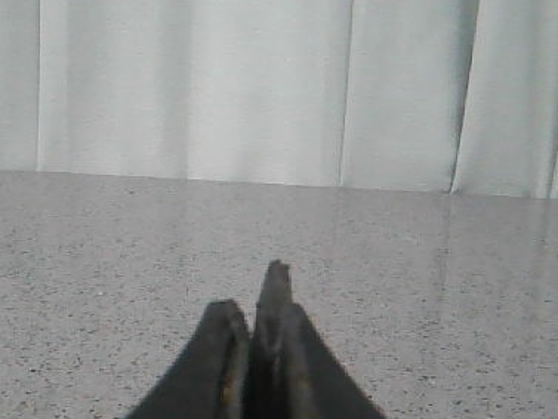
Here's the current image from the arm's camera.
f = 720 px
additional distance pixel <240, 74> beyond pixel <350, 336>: 31 cm.
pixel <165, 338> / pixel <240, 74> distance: 38 cm.
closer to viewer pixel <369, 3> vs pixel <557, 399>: Pixel <557, 399>.
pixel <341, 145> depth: 74 cm.
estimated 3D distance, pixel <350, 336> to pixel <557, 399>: 11 cm.
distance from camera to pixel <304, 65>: 72 cm.
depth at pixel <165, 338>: 40 cm.
